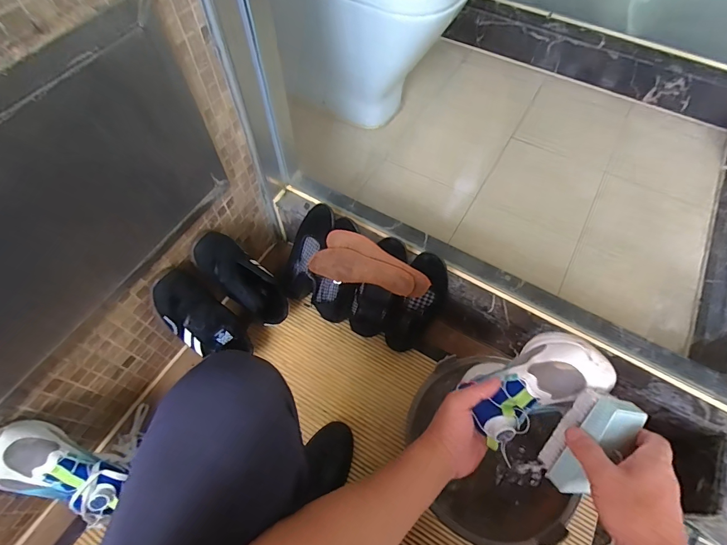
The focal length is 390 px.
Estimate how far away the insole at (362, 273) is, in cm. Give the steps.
Edge pixels: (313, 257), (416, 279)
Physical span across the line of sight ≈ 22.3 cm
Apparent span = √((416 − 313)² + (279 − 257)²) = 105 px
Distance from the camera = focal length × physical span ÷ apparent span = 390 × 22.3 ÷ 105 = 82.8 cm
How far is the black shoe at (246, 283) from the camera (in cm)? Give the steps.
Edge pixels: (198, 238), (286, 318)
Physical span across the line of sight ≈ 24.5 cm
Apparent span = √((286 − 198)² + (318 − 238)²) = 119 px
Distance from the camera = focal length × physical span ÷ apparent span = 390 × 24.5 ÷ 119 = 80.3 cm
